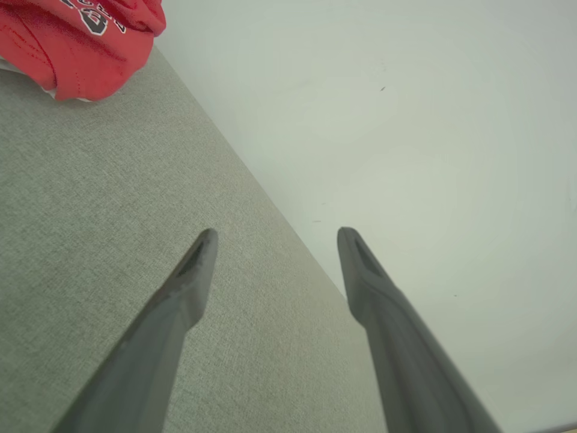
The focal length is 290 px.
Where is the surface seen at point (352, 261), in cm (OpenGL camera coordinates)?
(2.1, -1.5, -9.6)

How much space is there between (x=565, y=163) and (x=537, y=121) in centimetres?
12.6

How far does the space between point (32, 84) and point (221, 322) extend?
0.706 feet

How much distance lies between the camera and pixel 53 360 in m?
0.130

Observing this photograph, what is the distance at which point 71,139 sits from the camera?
19.1 centimetres

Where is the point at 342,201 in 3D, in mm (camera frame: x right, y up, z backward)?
(119, 32, -661)

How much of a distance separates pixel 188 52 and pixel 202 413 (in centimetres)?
55.6

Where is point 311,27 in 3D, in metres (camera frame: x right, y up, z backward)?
(0.039, 0.321, -0.510)

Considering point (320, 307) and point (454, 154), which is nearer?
point (320, 307)

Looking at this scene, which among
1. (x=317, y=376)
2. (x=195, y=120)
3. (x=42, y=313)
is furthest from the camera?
(x=195, y=120)

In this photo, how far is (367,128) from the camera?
58.8cm

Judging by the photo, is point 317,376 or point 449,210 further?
point 449,210

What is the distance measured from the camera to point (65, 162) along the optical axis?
0.592ft

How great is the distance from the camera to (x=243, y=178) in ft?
1.394

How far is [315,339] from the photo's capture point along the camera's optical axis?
1.199 ft

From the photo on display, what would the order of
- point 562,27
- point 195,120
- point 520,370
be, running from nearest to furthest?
point 195,120 < point 562,27 < point 520,370

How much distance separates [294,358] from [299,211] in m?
0.403

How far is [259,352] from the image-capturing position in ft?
0.846

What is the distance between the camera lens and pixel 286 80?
1.793ft

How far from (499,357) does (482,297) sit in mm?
281

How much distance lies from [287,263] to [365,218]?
12.98 inches

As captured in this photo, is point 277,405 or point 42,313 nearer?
point 42,313

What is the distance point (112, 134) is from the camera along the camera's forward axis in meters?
0.227
